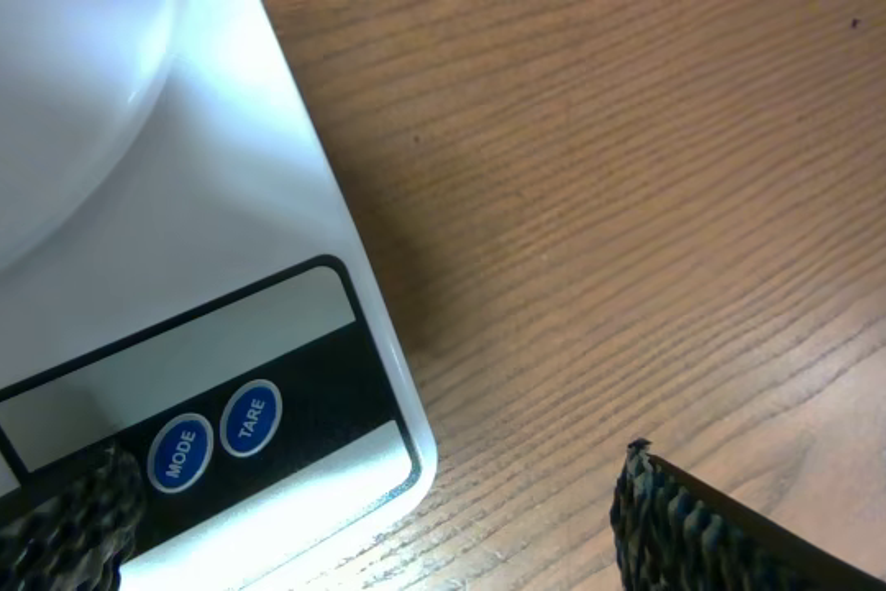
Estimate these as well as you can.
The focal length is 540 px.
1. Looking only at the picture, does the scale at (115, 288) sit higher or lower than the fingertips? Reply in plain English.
In the picture, the scale at (115, 288) appears higher than the fingertips.
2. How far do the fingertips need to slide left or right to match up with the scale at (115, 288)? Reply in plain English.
Probably 45 mm left.
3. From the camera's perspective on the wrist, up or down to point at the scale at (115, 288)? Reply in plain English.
Head up to aim at the scale at (115, 288).
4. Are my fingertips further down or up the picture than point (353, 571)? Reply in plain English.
In the picture, the fingertips appear further up.
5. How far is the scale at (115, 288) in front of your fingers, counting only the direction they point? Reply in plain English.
13 mm in the pointing direction.
